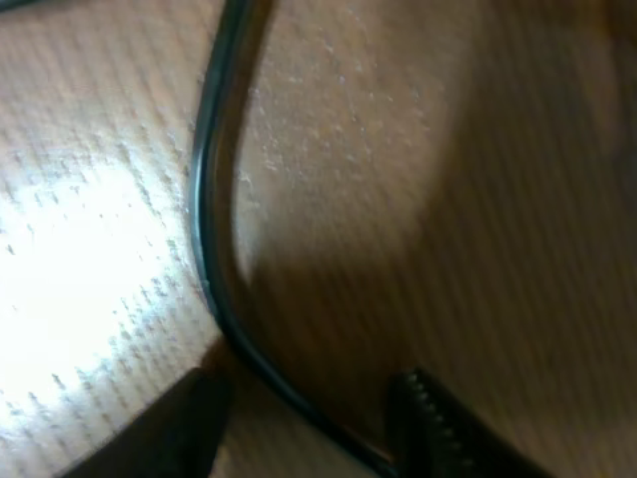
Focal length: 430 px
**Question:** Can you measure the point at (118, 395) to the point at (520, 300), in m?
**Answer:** Roughly 0.091 m.

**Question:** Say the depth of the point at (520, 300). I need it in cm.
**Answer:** 9.6 cm, roughly.

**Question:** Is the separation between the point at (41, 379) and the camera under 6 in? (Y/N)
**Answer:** Y

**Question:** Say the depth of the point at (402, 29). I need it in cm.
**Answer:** Roughly 8.2 cm from the viewpoint.

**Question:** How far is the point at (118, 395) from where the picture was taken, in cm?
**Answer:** It's about 9.3 cm away.

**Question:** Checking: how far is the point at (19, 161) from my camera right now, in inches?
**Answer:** The point at (19, 161) sits about 3.2 in away.

